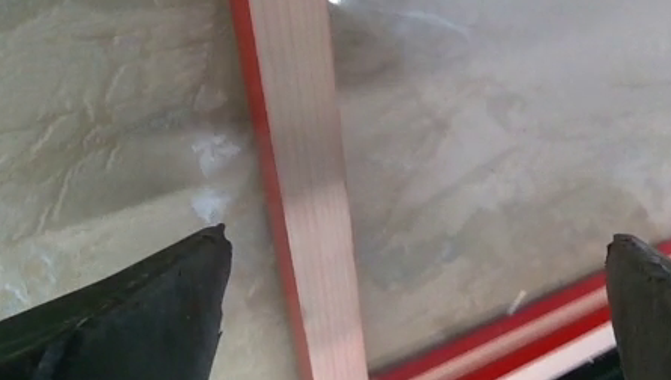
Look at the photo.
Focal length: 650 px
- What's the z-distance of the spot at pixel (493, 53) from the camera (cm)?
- roughly 18.4 cm
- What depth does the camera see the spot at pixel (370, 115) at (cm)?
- roughly 18.0 cm
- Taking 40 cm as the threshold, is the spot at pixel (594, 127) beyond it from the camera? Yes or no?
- no
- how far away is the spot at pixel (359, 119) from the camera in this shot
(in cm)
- roughly 17.9 cm
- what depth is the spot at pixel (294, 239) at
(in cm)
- roughly 16.6 cm
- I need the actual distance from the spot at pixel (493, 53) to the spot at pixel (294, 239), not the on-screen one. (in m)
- roughly 0.078 m
